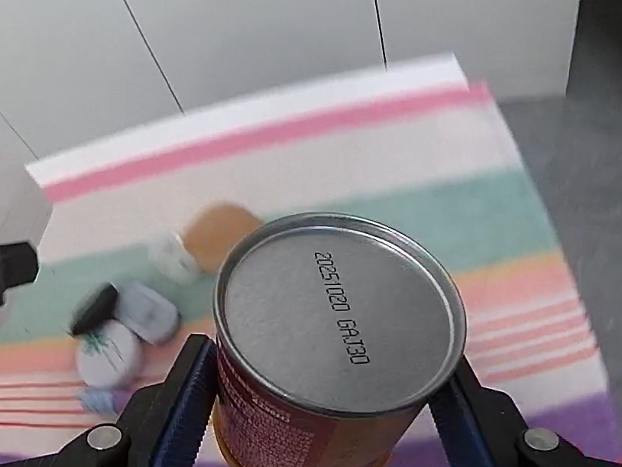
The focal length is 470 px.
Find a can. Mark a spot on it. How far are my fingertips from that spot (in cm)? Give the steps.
Where the fingertips would meet: at (320, 357), depth ≈ 12.9 cm
Can: at (338, 318), depth ≈ 9.6 cm
Forward = object depth - fingertip depth = 9.6 - 12.9 = -3.3 cm
Right of the fingertips ≈ 0.3 cm
Down from the fingertips ≈ -1.8 cm
Distance = sqrt(forward^2 + right^2 + down^2) = sqrt((-3.3)^2 + 0.3^2 + (-1.8)^2) = 3.8 cm
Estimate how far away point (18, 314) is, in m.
0.40
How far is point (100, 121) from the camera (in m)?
1.05
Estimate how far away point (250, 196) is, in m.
0.42
